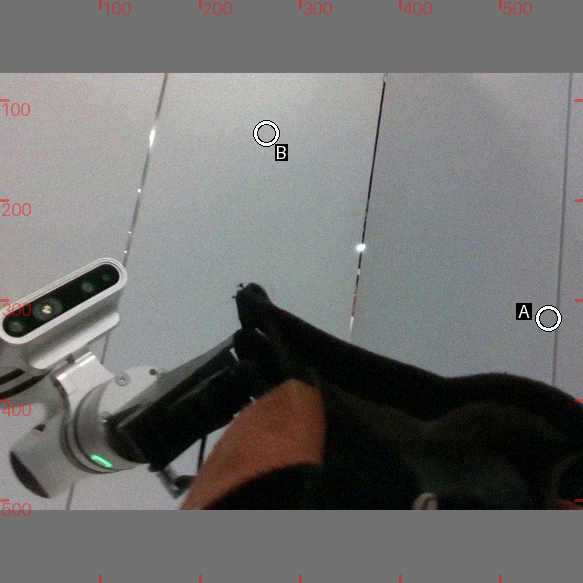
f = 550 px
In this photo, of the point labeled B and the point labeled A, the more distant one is the point labeled B.
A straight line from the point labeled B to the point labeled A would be 0.507 metres long.
